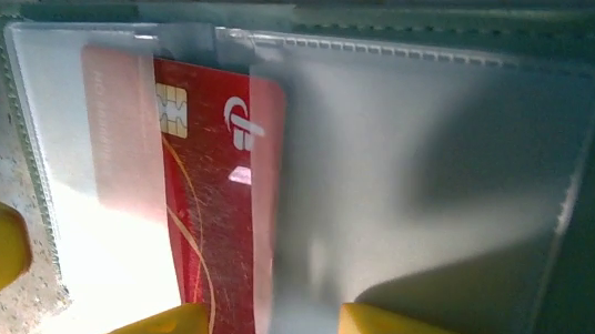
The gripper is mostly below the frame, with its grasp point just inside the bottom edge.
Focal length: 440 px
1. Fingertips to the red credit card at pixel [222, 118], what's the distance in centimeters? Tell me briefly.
About 4.5 centimeters straight-line.
